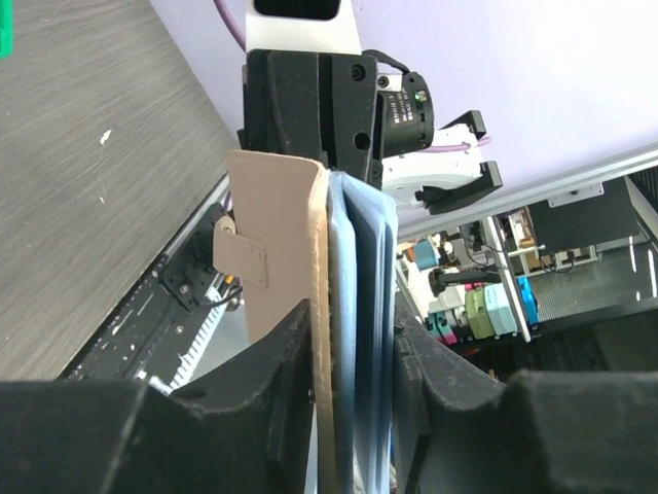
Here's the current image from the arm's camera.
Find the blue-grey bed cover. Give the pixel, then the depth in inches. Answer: I can't see the blue-grey bed cover here.
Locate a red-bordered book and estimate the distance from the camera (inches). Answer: This photo doesn't show any red-bordered book.
